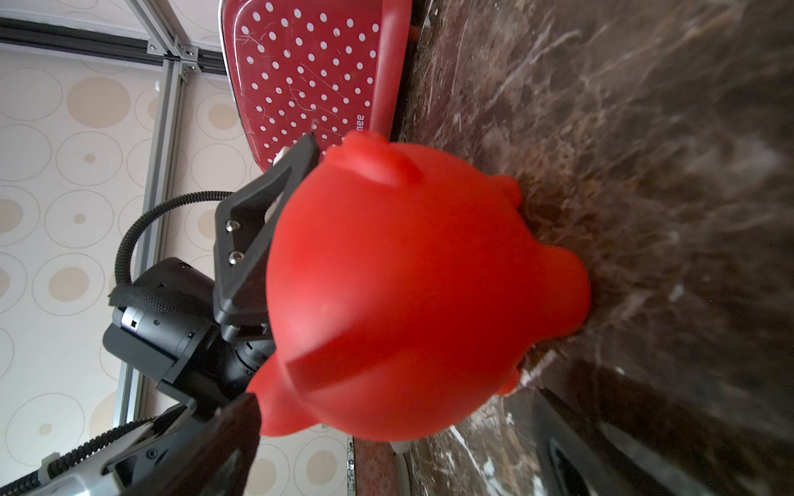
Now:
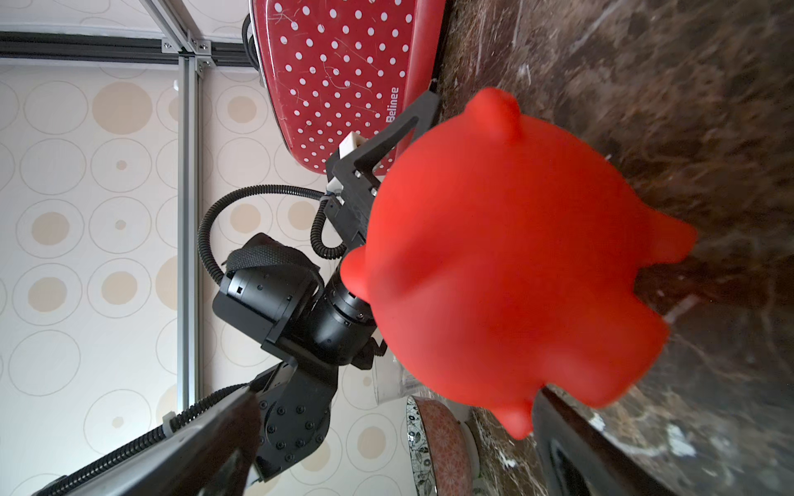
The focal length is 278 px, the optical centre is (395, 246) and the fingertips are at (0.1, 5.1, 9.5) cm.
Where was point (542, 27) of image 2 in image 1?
[470, 82]
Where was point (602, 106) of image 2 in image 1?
[503, 162]
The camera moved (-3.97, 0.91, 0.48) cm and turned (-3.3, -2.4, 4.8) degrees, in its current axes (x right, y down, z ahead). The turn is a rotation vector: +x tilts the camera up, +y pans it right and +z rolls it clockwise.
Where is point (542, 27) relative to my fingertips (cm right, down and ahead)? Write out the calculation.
In image 1: (470, 82)
Lens distortion: small
With the camera's turn undone = (470, 82) rotated by (3.3, 2.4, -4.8) degrees = (470, 51)
Parallax in x = 470 - 542 = -72 px
Pixels from centre = 470 - 395 = 75 px
Depth = (focal length * move right - pixels from centre * move ahead) / parallax = (278 * (-3.97) - 75 * 0.48) / (-72) = (-1103.66 - 36) / (-72) = -1139.66 / (-72) = 15.8 cm
Right of the camera ~ 8.4 cm
Down from the camera ~ -11.6 cm
From the fingertips = (right, down, depth) - fingertips = (8.4, -11.6, 15.8) - (0.1, 5.1, 9.5) = (8.3, -16.7, 6.3) cm
Between the fingers? no
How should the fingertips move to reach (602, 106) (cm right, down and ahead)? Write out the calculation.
In image 1: (503, 162)
Lens distortion: small
With the camera's turn undone = (503, 162) rotated by (3.3, 2.4, -4.8) degrees = (511, 133)
Parallax in x = 511 - 602 = -91 px
Pixels from centre = 511 - 395 = 116 px
Depth = (focal length * move right - pixels from centre * move ahead) / parallax = (278 * (-3.97) - 116 * 0.48) / (-91) = (-1103.66 - 55.68) / (-91) = -1159.34 / (-91) = 12.7 cm
Right of the camera ~ 9.5 cm
Down from the camera ~ -6.0 cm
From the fingertips = (right, down, depth) - fingertips = (9.5, -6.0, 12.7) - (0.1, 5.1, 9.5) = (9.4, -11.1, 3.2) cm
Between the fingers? no
